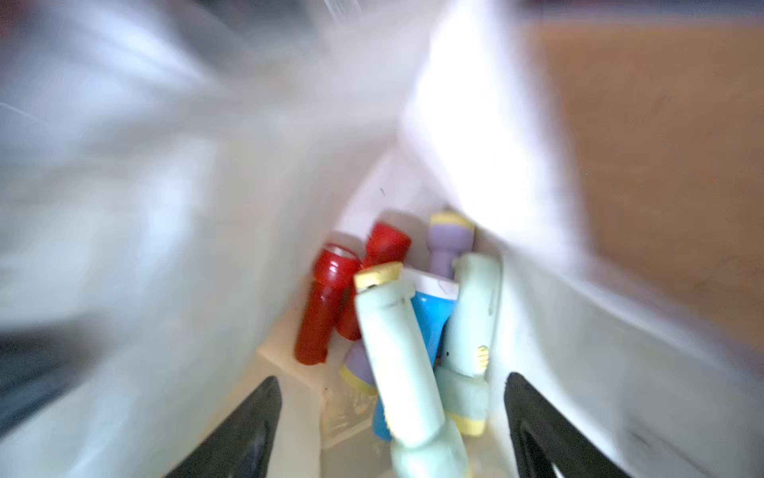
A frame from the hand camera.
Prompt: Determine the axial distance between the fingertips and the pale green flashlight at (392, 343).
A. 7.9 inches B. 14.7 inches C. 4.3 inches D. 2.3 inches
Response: D

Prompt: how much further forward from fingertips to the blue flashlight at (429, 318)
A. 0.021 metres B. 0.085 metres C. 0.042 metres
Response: B

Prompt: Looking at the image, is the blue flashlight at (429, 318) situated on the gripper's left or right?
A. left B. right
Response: B

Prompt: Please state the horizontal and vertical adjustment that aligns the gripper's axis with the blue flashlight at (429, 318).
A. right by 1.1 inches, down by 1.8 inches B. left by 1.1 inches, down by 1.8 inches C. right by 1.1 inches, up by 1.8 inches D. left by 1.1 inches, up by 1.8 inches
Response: A

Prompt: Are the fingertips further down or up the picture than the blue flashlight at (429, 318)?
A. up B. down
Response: B

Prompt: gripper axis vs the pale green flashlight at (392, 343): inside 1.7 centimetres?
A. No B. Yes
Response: A

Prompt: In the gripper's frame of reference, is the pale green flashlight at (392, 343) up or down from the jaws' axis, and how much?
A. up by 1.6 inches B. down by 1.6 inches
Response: B

